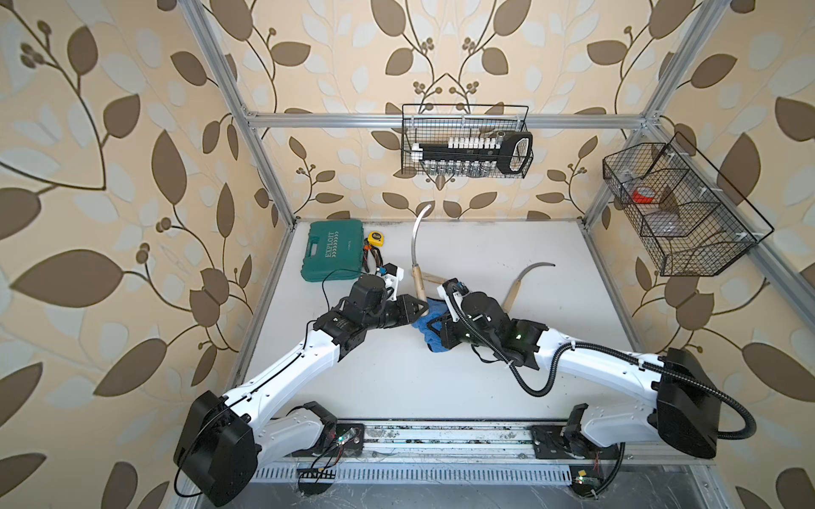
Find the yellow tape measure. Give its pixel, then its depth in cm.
(375, 238), 114.6 cm
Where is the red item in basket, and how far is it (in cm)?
(637, 197), 82.8 cm
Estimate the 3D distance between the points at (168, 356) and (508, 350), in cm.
71.6
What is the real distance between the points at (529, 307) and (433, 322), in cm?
38.7
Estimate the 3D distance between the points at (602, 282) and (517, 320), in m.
0.604
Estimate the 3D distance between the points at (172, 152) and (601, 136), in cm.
118.5
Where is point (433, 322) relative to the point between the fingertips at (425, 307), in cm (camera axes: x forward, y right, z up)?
-2.9, 2.0, -3.0
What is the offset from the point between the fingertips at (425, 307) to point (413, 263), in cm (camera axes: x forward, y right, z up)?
3.3, -2.9, 11.0
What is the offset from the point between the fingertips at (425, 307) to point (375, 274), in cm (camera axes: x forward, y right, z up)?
-13.2, -10.7, 9.3
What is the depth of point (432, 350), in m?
0.807
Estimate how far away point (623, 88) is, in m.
0.873
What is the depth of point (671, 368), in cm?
46.8
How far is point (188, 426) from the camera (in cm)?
42.1
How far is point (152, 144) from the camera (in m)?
0.646
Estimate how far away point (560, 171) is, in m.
1.096
